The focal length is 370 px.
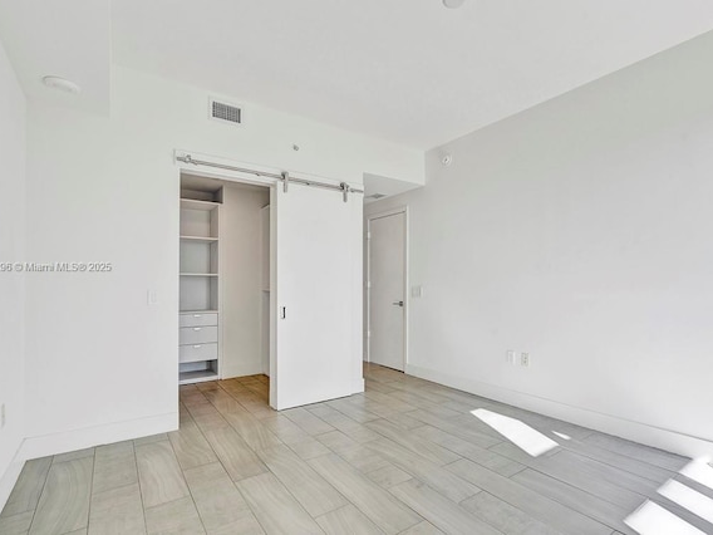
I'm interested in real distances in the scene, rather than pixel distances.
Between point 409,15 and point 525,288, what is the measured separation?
258cm

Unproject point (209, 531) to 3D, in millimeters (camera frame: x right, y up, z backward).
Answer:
(-722, -1295, -1805)

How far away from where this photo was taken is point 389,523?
1870mm

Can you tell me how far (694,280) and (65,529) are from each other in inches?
160

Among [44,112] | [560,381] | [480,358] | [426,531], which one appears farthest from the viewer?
[480,358]

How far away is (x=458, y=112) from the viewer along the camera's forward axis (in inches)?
145

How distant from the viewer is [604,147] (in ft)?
9.99

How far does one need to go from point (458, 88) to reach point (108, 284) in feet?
10.8

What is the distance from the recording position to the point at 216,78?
3052 millimetres

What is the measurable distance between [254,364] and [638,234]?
173 inches

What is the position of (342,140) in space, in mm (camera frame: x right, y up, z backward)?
(-157, 1410, -4067)

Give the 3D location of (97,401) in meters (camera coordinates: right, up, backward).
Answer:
(-1.93, -1.00, -2.75)

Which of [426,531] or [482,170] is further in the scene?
[482,170]

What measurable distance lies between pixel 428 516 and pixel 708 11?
11.4 ft

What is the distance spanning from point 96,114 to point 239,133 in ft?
3.54

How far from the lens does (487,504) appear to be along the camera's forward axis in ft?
6.67

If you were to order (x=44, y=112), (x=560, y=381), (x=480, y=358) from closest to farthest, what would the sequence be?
(x=44, y=112) < (x=560, y=381) < (x=480, y=358)

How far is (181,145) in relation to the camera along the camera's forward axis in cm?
311

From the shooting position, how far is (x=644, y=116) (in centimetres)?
282

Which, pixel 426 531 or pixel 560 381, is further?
pixel 560 381

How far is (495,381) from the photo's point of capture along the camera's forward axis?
12.6ft

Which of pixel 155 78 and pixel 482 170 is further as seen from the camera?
pixel 482 170

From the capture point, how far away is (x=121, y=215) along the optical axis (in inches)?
113
